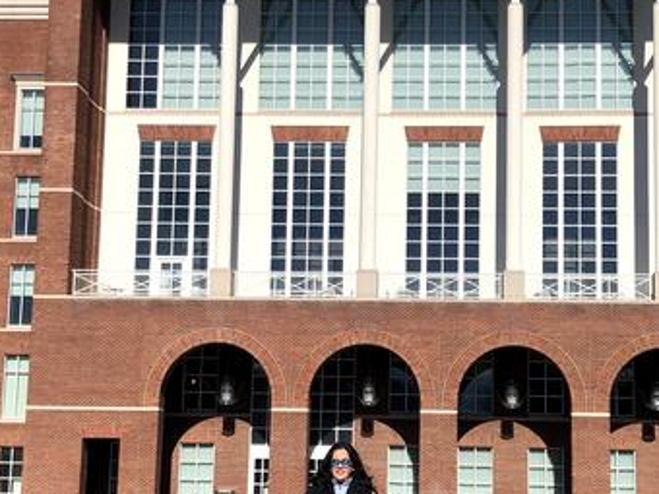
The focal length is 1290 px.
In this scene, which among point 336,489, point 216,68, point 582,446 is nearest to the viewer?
point 336,489

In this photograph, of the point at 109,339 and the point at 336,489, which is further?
the point at 109,339

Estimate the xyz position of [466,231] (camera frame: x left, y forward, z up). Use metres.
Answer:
(-4.36, 40.88, 0.50)

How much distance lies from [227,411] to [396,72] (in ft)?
40.3

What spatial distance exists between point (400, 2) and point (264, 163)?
7015 mm

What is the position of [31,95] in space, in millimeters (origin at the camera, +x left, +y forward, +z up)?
(10115, 44903, 5160)

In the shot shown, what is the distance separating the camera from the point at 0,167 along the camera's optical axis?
44.5 meters

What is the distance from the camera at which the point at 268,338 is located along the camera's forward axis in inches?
1499

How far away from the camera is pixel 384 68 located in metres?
42.4

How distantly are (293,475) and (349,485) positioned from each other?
25242mm

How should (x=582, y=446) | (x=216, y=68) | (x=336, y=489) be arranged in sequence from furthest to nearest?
(x=216, y=68) > (x=582, y=446) > (x=336, y=489)

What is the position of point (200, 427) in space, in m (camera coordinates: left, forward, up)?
(3.99, 40.50, -5.62)

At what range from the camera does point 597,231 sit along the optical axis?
4032 centimetres

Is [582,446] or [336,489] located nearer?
[336,489]

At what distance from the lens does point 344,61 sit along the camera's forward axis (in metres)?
42.7

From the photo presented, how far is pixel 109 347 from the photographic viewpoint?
3861cm

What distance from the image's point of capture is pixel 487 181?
4105 cm

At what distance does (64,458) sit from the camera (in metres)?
38.3

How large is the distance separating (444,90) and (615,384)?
1105 cm

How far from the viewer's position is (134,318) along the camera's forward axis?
38.6 metres

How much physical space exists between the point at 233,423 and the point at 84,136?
1022 cm

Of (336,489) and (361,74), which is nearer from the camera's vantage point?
(336,489)

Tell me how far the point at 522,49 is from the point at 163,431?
1629 cm
